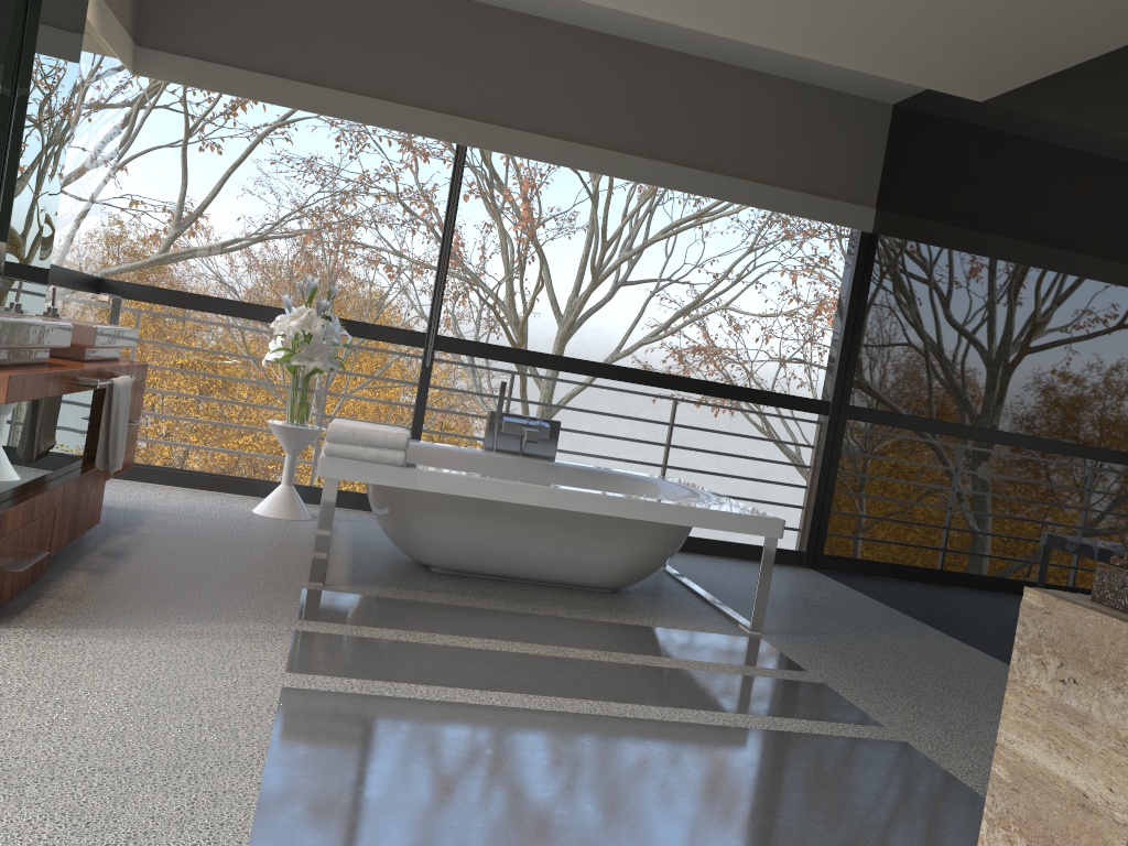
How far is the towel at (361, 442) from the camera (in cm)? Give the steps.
Edges: (325, 436), (408, 447)
Actual size ≈ 33.4 cm
Size in pixels = √((408 − 325)² + (447 − 436)²) = 84 px
Focal length ≈ 980 px
Depth = focal length × actual size / size in pixels = 980 × 33.4 / 84 = 389.7 cm
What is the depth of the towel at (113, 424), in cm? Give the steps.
Edges: (124, 374), (111, 474)
Actual size ≈ 37.7 cm
Size in pixels = √((124 − 111)² + (474 − 374)²) = 101 px
Depth = focal length × actual size / size in pixels = 980 × 37.7 / 101 = 365.8 cm
